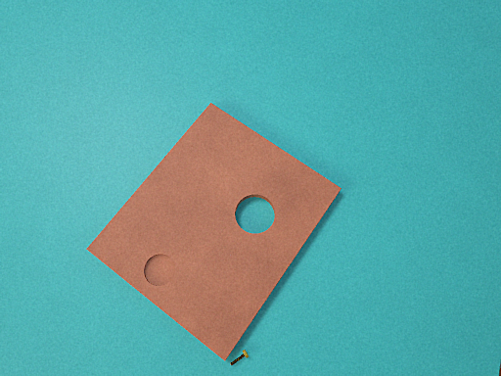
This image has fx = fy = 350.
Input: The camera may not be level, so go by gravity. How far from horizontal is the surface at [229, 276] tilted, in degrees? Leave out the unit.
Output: 0
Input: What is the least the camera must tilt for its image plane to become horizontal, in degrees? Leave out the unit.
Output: 17
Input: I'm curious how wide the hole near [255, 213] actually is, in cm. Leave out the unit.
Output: 4.0
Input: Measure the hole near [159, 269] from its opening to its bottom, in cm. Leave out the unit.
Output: 0.4
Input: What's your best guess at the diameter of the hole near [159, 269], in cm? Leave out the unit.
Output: 3.0
